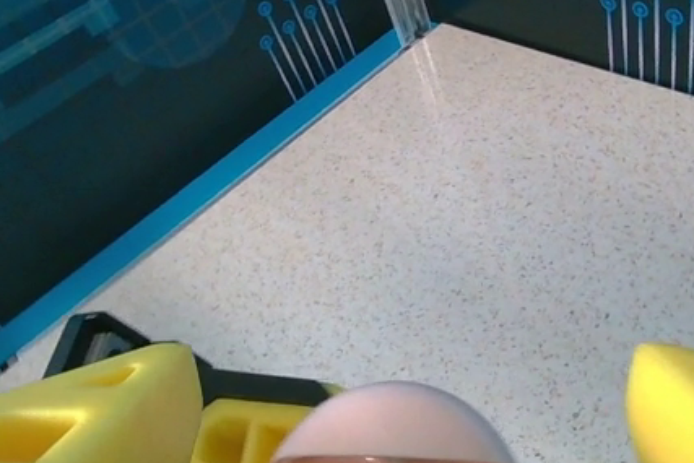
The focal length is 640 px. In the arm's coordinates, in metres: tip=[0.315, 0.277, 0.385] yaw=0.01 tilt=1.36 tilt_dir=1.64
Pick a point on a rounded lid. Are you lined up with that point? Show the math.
Rounded lid: at (384, 441)
Spot straight below the gripper: (452, 461)
Gap right in the image ≈ -0.011 m
Gap up in the image ≈ 0.004 m
Image right, in the arm's axes = (cos(yaw), sin(yaw)) = (cos(0.01), sin(0.01)) = (1.000, 0.010)
Image up, in the arm's axes = (-sin(yaw), cos(yaw)) = (-0.010, 1.000)
Move = gap right × image right + gap up × image up = -0.011 × (1.000, 0.010) + 0.004 × (-0.010, 1.000) = (-0.011, 0.004) m
Goal = tip + move = (0.315, 0.277) + (-0.011, 0.004) = (0.304, 0.281) m
Length of the move = √((-0.011)² + 0.004²) = 0.012 m
Lined up (within 0.02 m)? 0.012 < 0.02, so yes
